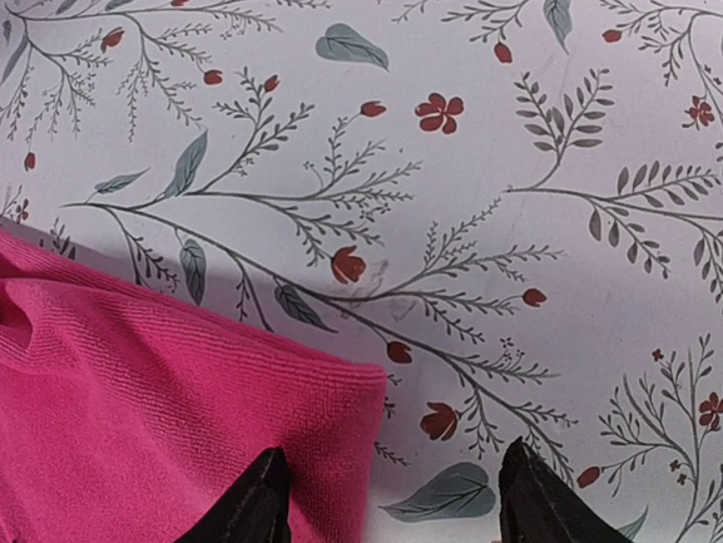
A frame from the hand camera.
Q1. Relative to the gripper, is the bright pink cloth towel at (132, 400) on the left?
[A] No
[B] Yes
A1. [B]

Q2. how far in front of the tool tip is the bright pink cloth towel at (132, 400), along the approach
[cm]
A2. 1.0cm.

